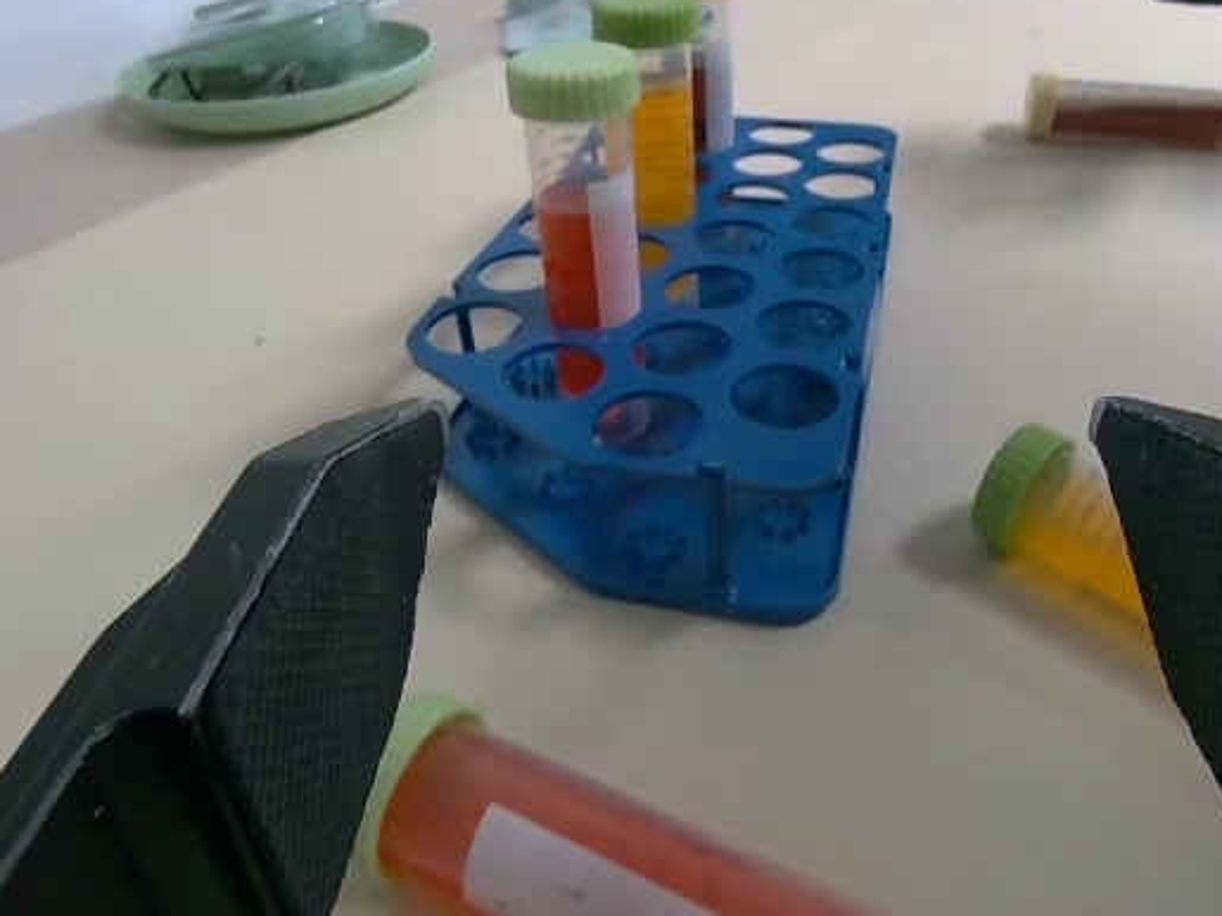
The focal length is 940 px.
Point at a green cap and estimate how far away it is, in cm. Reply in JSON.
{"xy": [575, 84], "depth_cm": 22.9}
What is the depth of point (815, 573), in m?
0.239
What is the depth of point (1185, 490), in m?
0.083
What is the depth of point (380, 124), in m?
0.568
